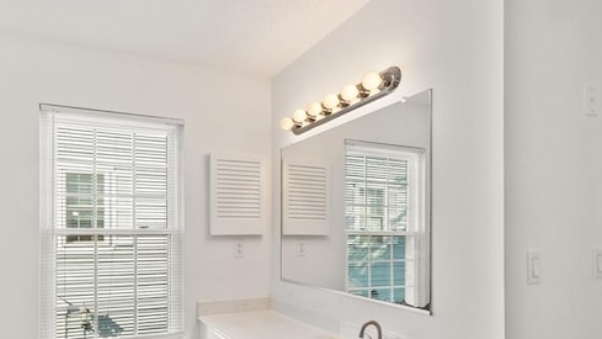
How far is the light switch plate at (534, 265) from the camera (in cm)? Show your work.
Opposite edges: (533, 251), (534, 284)
True size ≈ 11.5 cm
Size in pixels = √((534 − 533)² + (284 − 251)²) = 33 px
Focal length ≈ 410 px
Distance = focal length × true size ÷ size in pixels = 410 × 11.5 ÷ 33 = 142.9 cm
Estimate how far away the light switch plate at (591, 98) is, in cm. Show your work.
Opposite edges: (590, 84), (590, 116)
True size ≈ 12.0 cm
Size in pixels = 116 − 84 = 32 px
Distance = focal length × true size ÷ size in pixels = 410 × 12.0 ÷ 32 = 153.8 cm
